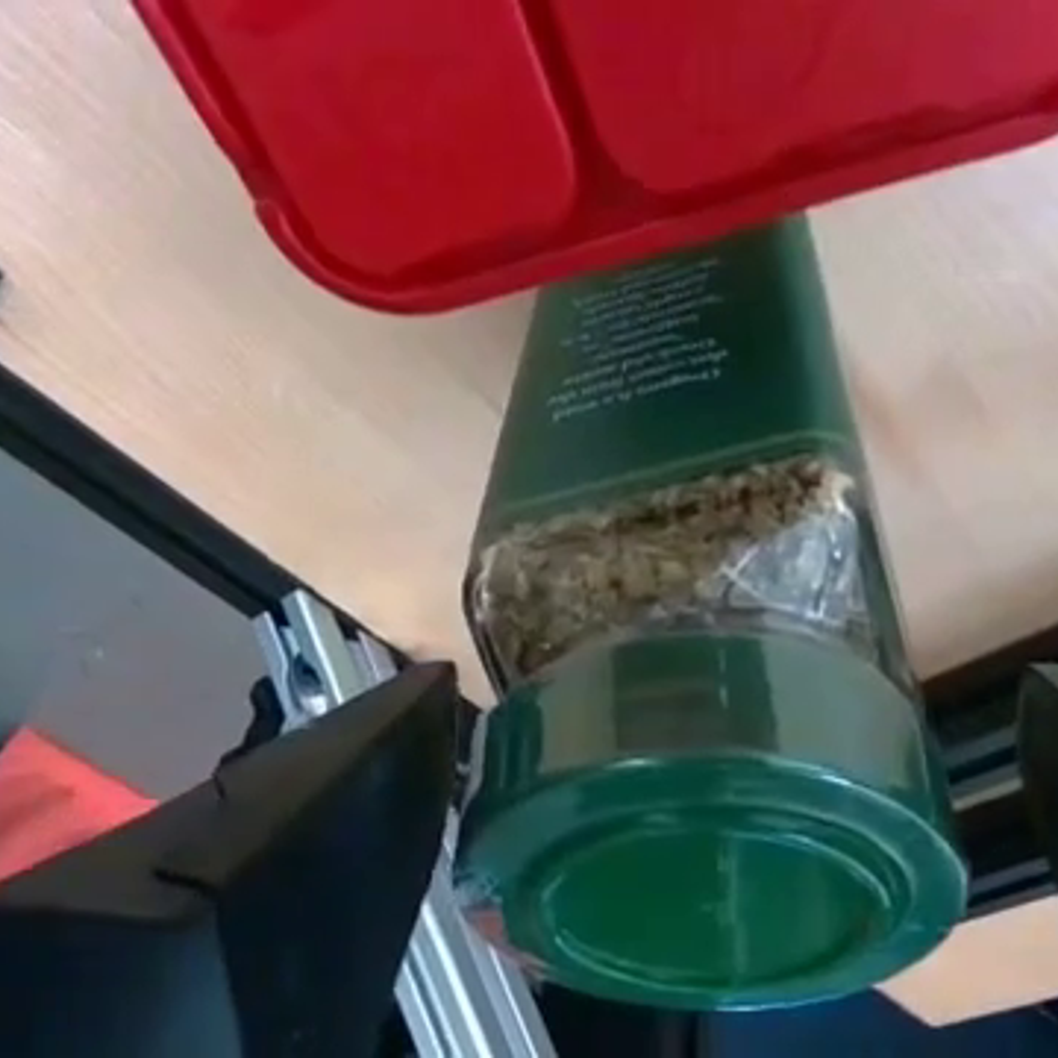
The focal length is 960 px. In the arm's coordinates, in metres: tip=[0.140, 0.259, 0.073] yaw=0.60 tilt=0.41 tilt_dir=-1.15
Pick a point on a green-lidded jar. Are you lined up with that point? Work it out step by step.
Green-lidded jar: at (712, 865)
Going straight down, the gripper lands at: (739, 698)
Offset right in the picture ≈ -0.003 m
Offset up in the picture ≈ 0.014 m (as if seen from straight overhead; perspective puts the point's pixel below the landing spot)
Picture right, in the arm's axes = (cos(yaw), sin(yaw)) = (cos(0.60), sin(0.60)) = (0.825, 0.565)
Picture up, in the arm's axes = (-sin(yaw), cos(yaw)) = (-0.565, 0.825)
Move = offset right × picture right + offset up × picture up = -0.003 × (0.825, 0.565) + 0.014 × (-0.565, 0.825) = (-0.010, 0.010) m
Target = tip + move = (0.140, 0.259) + (-0.010, 0.010) = (0.130, 0.269) m
Distance to move = √((-0.010)² + 0.010²) = 0.014 m
Lined up (within 0.02 m)? 0.014 < 0.02, so yes
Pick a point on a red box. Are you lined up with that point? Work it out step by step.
Red box: at (483, 145)
Going straight down, the gripper lands at: (739, 698)
Offset right in the picture ≈ -0.022 m
Offset up in the picture ≈ 0.064 m
Picture right, in the arm's axes = (cos(yaw), sin(yaw)) = (cos(0.60), sin(0.60)) = (0.825, 0.565)
Picture up, in the arm's axes = (-sin(yaw), cos(yaw)) = (-0.565, 0.825)
Move = offset right × picture right + offset up × picture up = -0.022 × (0.825, 0.565) + 0.064 × (-0.565, 0.825) = (-0.054, 0.040) m
Target = tip + move = (0.140, 0.259) + (-0.054, 0.040) = (0.086, 0.299) m
Distance to move = √((-0.054)² + 0.040²) = 0.067 m
Lined up (within 0.02 m)? 0.067 ≥ 0.02, so no
